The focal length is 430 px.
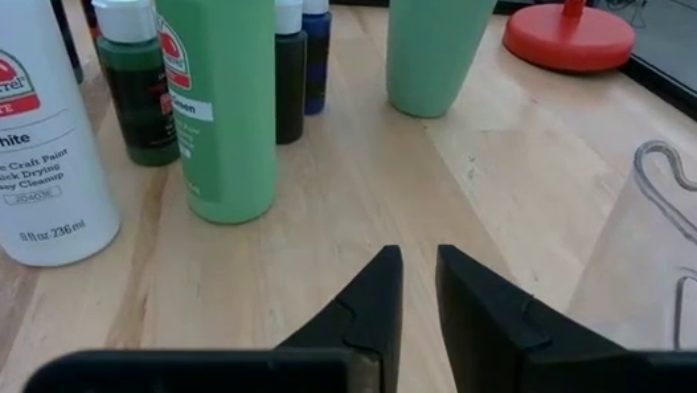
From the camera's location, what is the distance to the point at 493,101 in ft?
1.30

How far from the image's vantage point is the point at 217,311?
20.1cm

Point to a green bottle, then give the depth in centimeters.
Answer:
(214, 81), 18.6 centimeters

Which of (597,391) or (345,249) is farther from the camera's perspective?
(345,249)

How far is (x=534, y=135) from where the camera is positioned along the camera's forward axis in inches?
13.93

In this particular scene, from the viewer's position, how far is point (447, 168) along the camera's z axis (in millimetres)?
304

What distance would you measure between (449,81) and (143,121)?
217mm

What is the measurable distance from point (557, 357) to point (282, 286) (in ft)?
0.57

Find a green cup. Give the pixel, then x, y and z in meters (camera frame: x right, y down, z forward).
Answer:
(442, 28), at (0.066, -0.118, 0.294)

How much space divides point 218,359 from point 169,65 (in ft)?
0.59

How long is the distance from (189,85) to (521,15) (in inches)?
18.08

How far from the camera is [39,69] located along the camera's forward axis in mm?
158

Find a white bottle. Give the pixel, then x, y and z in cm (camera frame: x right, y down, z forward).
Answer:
[23, 106], at (-11.7, -3.2, 15.9)

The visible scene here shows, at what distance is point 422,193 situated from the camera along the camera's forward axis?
28.0cm

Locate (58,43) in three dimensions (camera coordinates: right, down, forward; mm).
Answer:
(-109, -58, 166)

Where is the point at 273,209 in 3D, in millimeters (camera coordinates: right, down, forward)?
(-44, 8, 255)

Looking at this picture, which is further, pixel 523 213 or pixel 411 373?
pixel 523 213

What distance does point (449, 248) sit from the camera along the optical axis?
10.3 centimetres

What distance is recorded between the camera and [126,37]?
22.2 cm

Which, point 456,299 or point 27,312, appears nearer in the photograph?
point 456,299
